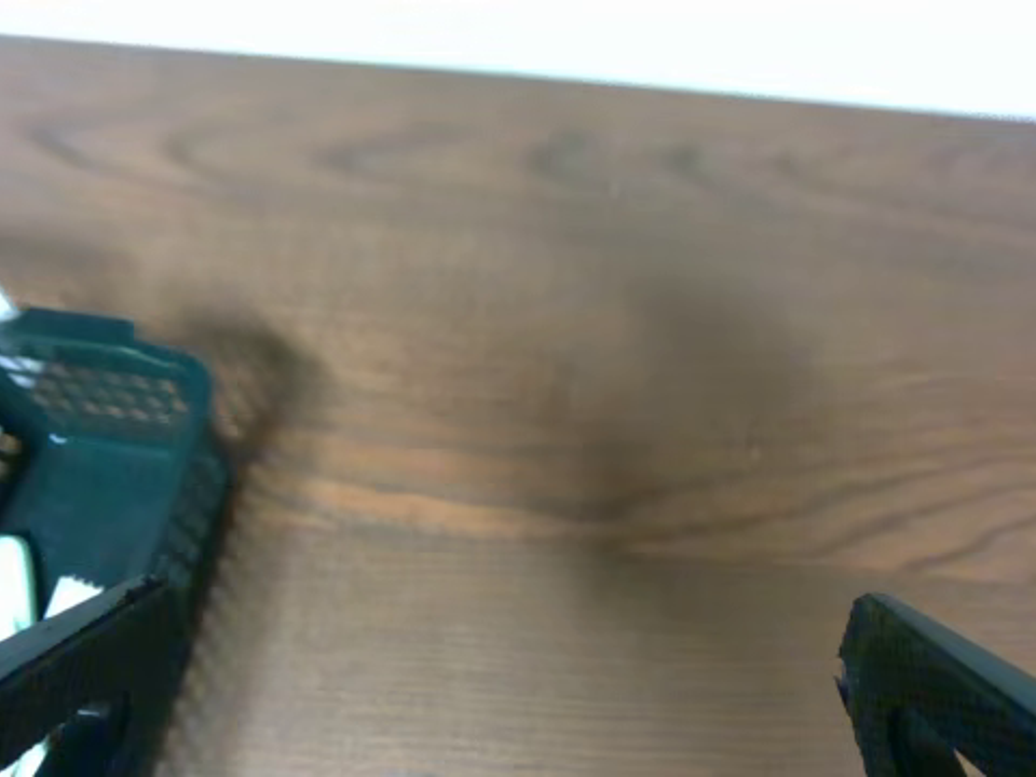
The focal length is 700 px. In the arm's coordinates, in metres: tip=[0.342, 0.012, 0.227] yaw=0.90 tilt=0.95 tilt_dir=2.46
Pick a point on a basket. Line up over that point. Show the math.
Basket: at (35, 439)
Going straight down, the gripper lands at: (500, 742)
Offset right in the picture ≈ -0.234 m
Offset up in the picture ≈ 0.132 m
Picture right, in the arm's axes = (cos(yaw), sin(yaw)) = (cos(0.90), sin(0.90)) = (0.622, 0.783)
Picture up, in the arm's axes = (-sin(yaw), cos(yaw)) = (-0.783, 0.622)
Move = offset right × picture right + offset up × picture up = -0.234 × (0.622, 0.783) + 0.132 × (-0.783, 0.622) = (-0.249, -0.101) m
Target = tip + move = (0.342, 0.012) + (-0.249, -0.101) = (0.093, -0.089) m
Distance to move = √((-0.249)² + (-0.101)²) = 0.269 m
Already lined up (within 0.02 m)? 0.269 ≥ 0.02, so no
